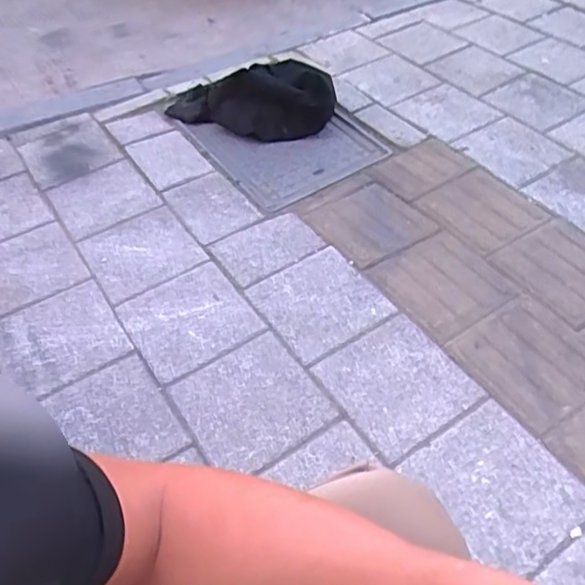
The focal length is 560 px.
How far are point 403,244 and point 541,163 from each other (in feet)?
1.588

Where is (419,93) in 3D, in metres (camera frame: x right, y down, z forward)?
(0.387, -0.608, 1.712)

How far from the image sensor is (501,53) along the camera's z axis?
186.3 cm

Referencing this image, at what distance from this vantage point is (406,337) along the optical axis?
1132mm

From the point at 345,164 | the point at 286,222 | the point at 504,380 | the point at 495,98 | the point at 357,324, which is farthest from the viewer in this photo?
the point at 495,98

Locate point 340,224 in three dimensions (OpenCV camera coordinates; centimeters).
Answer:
(11.5, -16.3, 134.7)

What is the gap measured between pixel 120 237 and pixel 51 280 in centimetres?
19.5

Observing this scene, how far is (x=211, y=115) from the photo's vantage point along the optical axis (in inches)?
67.22

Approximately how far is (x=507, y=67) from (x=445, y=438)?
1.322 meters

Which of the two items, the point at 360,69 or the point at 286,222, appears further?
the point at 360,69

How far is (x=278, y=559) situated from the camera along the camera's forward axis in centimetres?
31.3

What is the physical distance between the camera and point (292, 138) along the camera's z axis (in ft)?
5.359

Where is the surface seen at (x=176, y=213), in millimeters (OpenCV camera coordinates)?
(-290, -196, 1404)

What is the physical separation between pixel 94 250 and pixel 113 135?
49.4cm

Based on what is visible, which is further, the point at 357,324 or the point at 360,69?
the point at 360,69

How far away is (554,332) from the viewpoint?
111.0 cm

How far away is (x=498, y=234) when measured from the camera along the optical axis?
1303 millimetres

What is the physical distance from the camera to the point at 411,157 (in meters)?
1.525

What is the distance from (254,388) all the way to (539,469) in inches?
20.37

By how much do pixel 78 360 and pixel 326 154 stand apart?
866 mm

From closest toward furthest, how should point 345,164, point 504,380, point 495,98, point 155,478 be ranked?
1. point 155,478
2. point 504,380
3. point 345,164
4. point 495,98

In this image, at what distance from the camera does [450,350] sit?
3.624 feet
